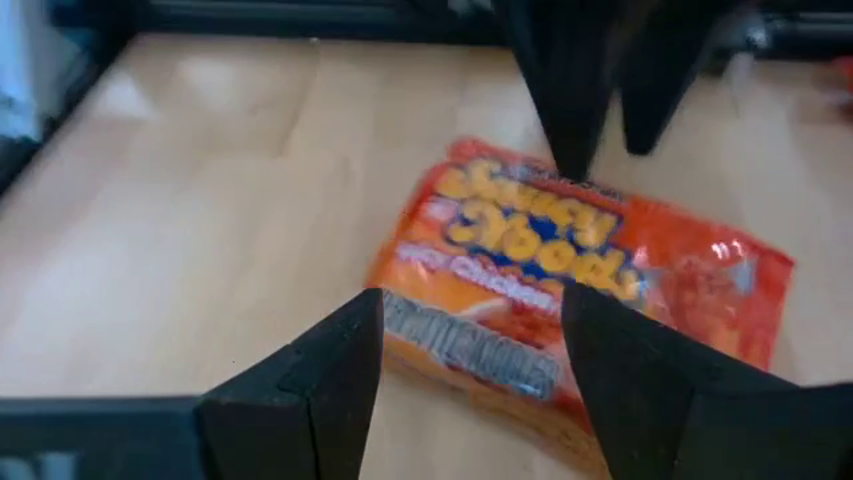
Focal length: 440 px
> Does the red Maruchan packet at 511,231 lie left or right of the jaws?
Right
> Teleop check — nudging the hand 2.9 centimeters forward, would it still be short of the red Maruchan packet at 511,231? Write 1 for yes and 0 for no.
1
